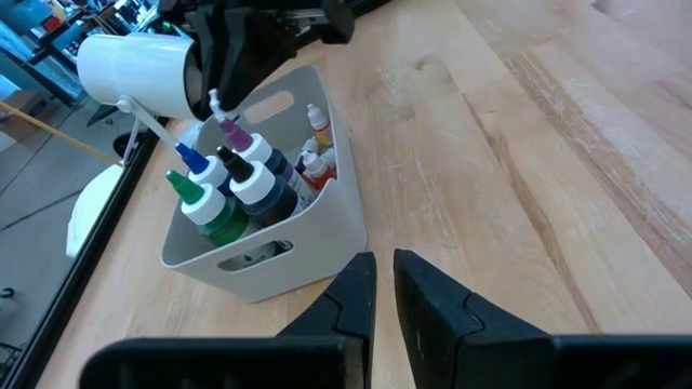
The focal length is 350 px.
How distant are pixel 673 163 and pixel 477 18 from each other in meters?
0.284

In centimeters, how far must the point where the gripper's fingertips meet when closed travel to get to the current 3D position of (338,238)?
13.4

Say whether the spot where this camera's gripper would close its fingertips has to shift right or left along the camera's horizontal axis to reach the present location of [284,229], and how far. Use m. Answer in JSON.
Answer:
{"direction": "left", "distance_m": 0.050}

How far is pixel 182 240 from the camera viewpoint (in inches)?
10.61

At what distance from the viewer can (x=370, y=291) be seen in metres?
0.078

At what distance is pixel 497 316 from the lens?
2.56 inches

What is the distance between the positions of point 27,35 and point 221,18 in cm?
466.0

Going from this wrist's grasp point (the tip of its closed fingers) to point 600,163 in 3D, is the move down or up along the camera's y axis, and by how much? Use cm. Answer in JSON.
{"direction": "up", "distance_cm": 4.3}

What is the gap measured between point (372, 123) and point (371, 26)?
24.4 centimetres

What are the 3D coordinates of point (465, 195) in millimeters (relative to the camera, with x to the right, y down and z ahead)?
(90, -3, 269)

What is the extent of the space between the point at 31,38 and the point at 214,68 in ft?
15.244

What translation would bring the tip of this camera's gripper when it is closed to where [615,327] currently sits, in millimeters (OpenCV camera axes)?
(127, 47, 68)

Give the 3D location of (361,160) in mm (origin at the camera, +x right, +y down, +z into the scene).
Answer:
(13, -38, 349)

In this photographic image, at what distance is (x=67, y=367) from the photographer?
1.161ft

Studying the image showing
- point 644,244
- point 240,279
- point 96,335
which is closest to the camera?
point 644,244

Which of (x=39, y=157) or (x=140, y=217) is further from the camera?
(x=39, y=157)

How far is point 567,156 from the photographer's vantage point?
25.1 centimetres

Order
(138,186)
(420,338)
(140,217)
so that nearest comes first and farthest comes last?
(420,338), (140,217), (138,186)

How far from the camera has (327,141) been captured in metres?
0.357

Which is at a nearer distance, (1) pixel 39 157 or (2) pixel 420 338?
(2) pixel 420 338

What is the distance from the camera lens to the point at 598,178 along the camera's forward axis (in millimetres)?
230

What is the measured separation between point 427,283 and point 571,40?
349 millimetres

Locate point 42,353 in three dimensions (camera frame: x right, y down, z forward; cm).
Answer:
(-33.5, 17.0, 38.0)

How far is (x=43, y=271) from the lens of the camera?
2.407 metres

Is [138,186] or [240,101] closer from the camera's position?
[240,101]

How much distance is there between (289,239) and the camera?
22.8cm

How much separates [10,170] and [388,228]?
6.190 metres
